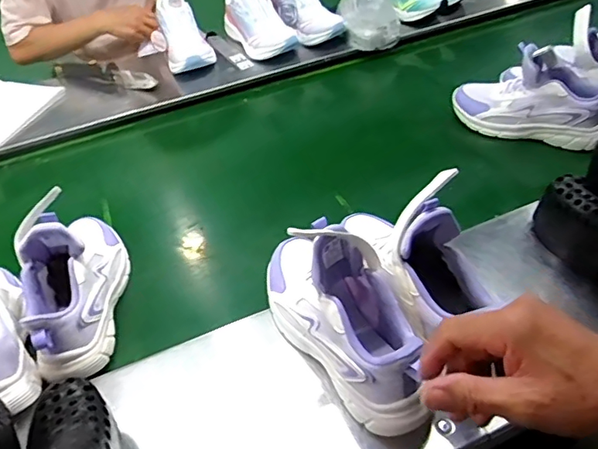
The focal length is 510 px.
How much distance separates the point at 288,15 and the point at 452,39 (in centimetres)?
38.0

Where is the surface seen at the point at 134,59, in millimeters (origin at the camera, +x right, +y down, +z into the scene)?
(-420, -421, 1306)

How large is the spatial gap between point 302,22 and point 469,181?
1.758ft

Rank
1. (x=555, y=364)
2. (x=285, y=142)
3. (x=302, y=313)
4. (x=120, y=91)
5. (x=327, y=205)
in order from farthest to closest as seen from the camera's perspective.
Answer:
1. (x=120, y=91)
2. (x=285, y=142)
3. (x=327, y=205)
4. (x=302, y=313)
5. (x=555, y=364)

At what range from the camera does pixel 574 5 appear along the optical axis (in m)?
1.131

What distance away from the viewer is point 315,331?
0.520m

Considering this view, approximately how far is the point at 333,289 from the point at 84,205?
1.549 ft

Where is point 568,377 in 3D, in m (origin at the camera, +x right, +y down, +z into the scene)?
(0.151, 0.086, 0.290)

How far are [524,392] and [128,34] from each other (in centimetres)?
121.9

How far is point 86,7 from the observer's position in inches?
50.13

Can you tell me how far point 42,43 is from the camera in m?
1.223

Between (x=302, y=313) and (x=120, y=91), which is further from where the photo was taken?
(x=120, y=91)

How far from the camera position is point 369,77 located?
110.5 cm

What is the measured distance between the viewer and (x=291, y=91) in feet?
3.597

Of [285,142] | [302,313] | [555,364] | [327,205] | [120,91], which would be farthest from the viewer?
[120,91]

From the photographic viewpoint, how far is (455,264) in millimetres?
536

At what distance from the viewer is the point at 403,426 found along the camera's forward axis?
46.7 cm

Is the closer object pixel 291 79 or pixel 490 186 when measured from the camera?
pixel 490 186

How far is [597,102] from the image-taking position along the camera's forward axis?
0.768 metres

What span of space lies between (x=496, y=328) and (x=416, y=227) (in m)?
0.188

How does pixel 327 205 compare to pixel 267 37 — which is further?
pixel 267 37

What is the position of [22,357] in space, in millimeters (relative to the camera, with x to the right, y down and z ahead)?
(-301, 144, 554)

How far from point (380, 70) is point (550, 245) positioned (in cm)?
60.4
